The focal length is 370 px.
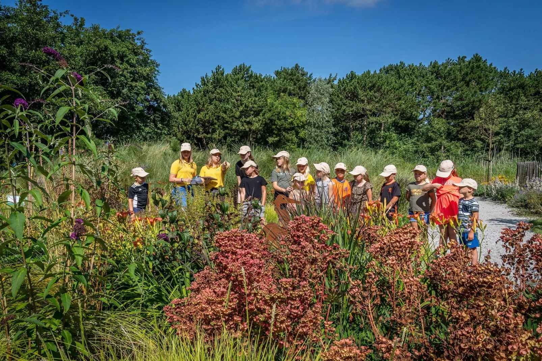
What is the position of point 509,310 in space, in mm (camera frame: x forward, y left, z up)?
(1619, -1058, -575)

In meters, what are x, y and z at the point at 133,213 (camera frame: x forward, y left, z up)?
(4.46, 1.68, -0.41)

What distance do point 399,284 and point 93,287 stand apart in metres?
2.33

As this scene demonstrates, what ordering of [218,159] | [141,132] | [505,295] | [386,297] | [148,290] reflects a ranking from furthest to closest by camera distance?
[141,132] > [218,159] > [148,290] > [386,297] > [505,295]

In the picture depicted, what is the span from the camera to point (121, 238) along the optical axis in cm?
362

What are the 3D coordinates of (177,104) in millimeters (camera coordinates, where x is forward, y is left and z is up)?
(40125, 10316, 8316)

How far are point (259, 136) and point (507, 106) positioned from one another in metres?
20.6

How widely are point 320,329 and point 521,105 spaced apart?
1577 inches

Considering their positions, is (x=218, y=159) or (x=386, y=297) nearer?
(x=386, y=297)

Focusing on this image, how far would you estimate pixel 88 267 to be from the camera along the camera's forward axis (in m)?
2.86

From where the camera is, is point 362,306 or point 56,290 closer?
point 362,306

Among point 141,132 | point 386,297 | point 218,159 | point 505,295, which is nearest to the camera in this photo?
point 505,295

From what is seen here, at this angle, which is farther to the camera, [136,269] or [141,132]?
[141,132]

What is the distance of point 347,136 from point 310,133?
370 cm

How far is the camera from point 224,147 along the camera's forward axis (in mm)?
15625

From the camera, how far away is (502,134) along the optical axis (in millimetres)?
30188

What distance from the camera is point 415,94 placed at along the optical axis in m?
38.3

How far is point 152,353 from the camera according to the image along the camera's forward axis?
2.04 metres

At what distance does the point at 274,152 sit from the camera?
49.3ft

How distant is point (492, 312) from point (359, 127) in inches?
1382

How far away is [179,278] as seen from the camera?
2.98 m

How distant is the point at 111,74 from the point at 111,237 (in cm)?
2867

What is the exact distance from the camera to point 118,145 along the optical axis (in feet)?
51.0
